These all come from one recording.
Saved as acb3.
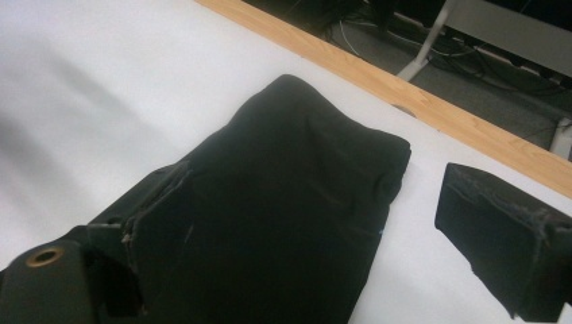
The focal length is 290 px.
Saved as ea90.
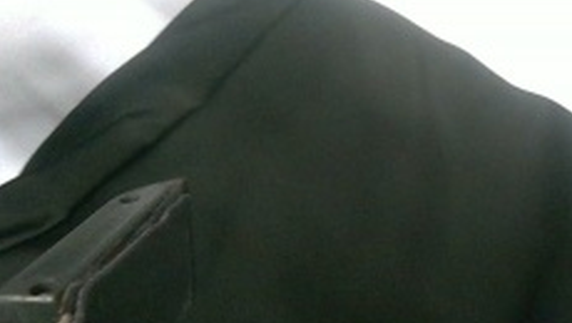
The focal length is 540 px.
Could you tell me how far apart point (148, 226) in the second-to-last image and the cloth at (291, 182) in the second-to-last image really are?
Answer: 19.1 cm
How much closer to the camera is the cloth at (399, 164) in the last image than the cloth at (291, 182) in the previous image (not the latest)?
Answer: 7.4 cm
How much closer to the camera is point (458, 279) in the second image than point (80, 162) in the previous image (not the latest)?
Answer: 9.7 cm
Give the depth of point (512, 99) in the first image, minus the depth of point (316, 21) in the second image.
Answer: 131.9 cm
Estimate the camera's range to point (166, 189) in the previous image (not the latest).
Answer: 7.5 cm
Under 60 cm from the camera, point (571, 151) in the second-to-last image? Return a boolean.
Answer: False
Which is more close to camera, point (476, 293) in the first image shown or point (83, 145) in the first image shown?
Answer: Point (476, 293) in the first image shown
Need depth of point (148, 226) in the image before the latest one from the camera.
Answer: 6.5 cm
